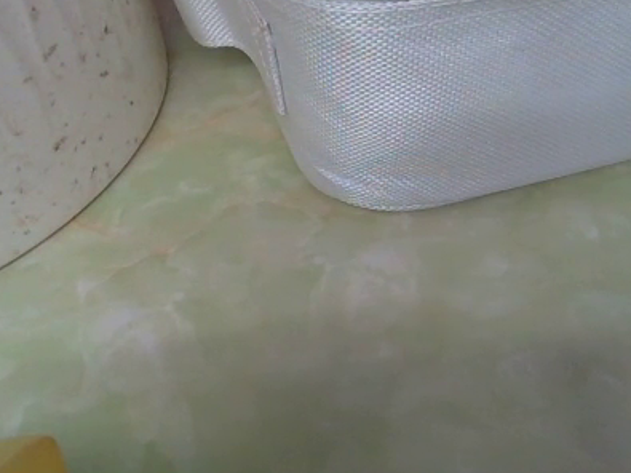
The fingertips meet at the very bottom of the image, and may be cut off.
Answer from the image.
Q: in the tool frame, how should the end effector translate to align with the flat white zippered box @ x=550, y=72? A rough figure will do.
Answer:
right 5 cm, up 4 cm
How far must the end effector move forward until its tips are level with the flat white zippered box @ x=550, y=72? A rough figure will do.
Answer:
11 cm
